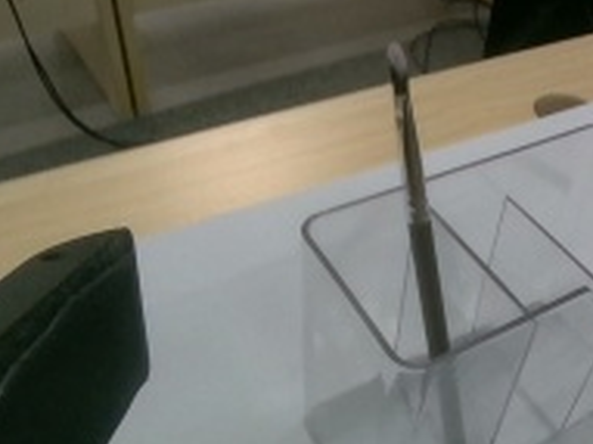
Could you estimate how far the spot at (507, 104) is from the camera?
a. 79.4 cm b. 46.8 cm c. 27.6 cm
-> b
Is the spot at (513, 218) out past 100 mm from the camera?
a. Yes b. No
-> a
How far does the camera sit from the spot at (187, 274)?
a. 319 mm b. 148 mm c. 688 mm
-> a
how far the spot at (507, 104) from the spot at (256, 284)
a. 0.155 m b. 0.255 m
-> b
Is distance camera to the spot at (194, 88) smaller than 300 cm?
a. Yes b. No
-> a
